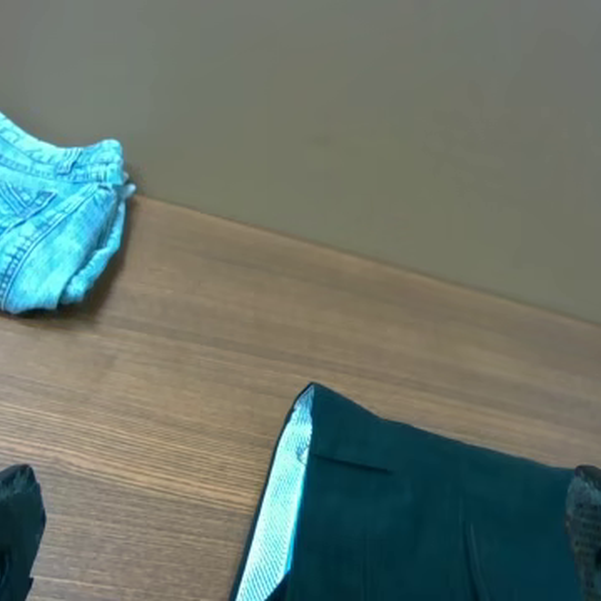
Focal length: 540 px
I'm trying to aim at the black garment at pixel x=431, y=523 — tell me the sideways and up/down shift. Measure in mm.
Right 73 millimetres; down 187 millimetres.
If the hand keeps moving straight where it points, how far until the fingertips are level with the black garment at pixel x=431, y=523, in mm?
160 millimetres.
